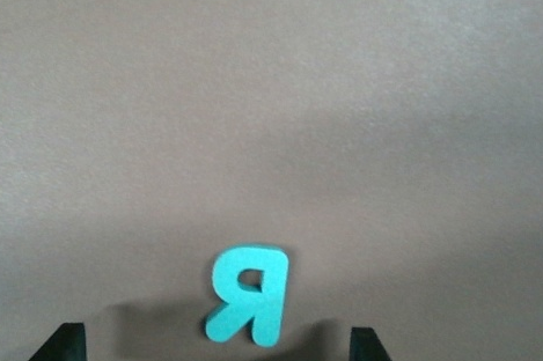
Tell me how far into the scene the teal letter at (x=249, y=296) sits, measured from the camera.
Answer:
15 cm
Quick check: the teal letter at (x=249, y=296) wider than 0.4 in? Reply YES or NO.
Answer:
YES
